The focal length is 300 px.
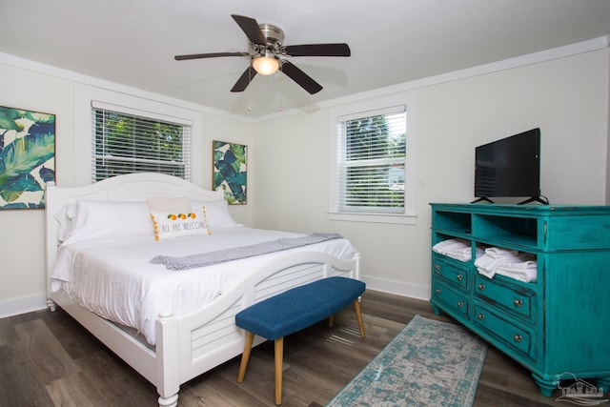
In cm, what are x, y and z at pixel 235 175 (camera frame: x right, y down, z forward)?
(-104, -42, 448)

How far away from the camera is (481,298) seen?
2098 mm

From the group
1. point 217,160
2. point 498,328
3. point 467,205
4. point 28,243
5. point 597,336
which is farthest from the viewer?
point 217,160

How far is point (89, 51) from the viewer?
2.55 m

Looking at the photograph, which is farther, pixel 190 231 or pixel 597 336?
pixel 190 231

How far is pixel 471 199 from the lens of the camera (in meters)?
2.87

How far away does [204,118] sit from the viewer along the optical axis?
4121 mm

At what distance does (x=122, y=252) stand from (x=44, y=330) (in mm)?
1071

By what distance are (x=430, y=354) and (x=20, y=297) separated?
3563mm

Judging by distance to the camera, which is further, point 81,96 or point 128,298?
point 81,96

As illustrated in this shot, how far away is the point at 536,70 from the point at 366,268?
8.28 ft

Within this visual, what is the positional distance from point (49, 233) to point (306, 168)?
285 centimetres

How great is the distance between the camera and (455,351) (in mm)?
2086

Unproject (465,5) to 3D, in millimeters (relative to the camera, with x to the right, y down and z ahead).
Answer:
(1036, -1278, 1916)

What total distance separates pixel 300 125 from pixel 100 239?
2721 mm

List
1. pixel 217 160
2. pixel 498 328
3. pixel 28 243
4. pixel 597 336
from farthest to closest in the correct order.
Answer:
pixel 217 160 → pixel 28 243 → pixel 498 328 → pixel 597 336

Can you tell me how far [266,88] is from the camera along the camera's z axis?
3.38 metres

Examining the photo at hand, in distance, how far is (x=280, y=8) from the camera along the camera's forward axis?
6.38 ft

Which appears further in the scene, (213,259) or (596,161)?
(596,161)

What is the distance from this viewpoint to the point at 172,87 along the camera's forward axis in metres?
3.37

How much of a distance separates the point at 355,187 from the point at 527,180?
1.92 metres

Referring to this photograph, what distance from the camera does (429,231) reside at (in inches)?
124

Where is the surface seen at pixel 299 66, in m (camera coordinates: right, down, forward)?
(-0.05, -1.29, 2.79)
